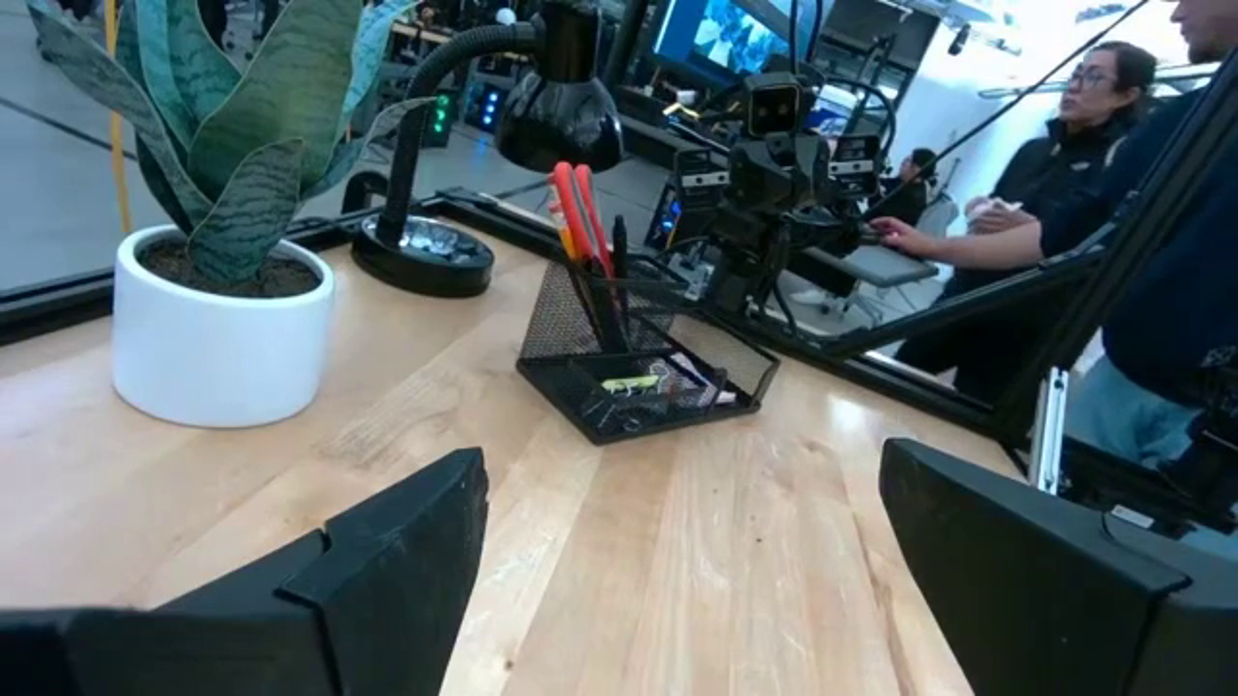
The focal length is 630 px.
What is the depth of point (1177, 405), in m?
0.785
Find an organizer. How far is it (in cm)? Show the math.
Position in the image: (660, 347)
Edges: (544, 282), (708, 421)
Apparent size = sqrt((708 - 544)^2 + (421 - 282)^2) = 215 px
True size: about 17.6 cm
Distance = focal length * true size / apparent size = 630 * 17.6 / 215 = 51.6 cm
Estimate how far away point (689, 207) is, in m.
0.589
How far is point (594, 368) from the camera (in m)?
0.502
